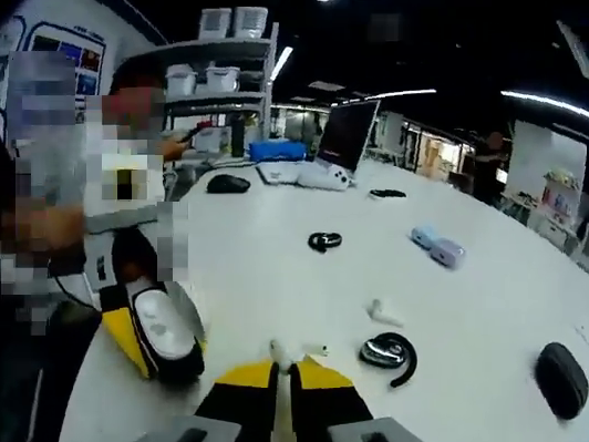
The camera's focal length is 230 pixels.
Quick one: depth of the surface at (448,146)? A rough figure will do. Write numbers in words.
Four hundred sixty-two centimetres.

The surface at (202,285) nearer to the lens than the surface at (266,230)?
Yes.

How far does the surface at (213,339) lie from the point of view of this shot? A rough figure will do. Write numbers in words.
Fourteen centimetres.

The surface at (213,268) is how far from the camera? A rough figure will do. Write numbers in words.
Twenty-three centimetres.

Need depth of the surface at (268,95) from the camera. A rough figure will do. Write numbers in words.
One hundred eighty-six centimetres.

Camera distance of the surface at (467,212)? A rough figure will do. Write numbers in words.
Fifty-seven centimetres.

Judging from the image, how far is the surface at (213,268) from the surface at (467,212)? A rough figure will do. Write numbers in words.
Seventy centimetres.

